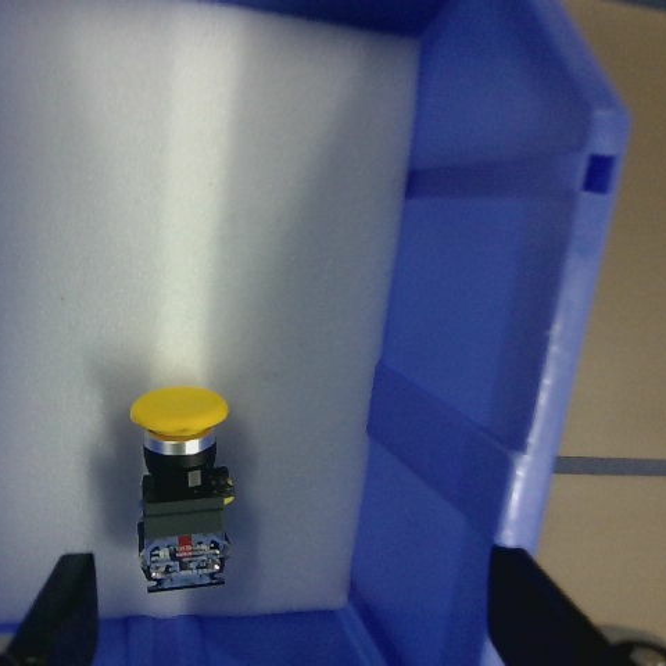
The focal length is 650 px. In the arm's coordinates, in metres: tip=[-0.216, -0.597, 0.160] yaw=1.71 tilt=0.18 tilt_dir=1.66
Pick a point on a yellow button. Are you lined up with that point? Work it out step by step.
Yellow button: at (185, 412)
Spot straight below the gripper: (217, 430)
Gap right in the image ≈ -0.017 m
Gap up in the image ≈ 0.016 m
Image right, in the arm's axes = (cos(yaw), sin(yaw)) = (cos(1.71), sin(1.71)) = (-0.139, 0.990)
Image up, in the arm's axes = (-sin(yaw), cos(yaw)) = (-0.990, -0.139)
Move = gap right * image right + gap up * image up = -0.017 * (-0.139, 0.990) + 0.016 * (-0.990, -0.139) = (-0.013, -0.019) m
New position = tip + move = (-0.216, -0.597) + (-0.013, -0.019) = (-0.229, -0.616) m
Distance to move = sqrt((-0.013)^2 + (-0.019)^2) = 0.023 m
Lined up (within 0.02 m)? 0.023 >= 0.02, so no
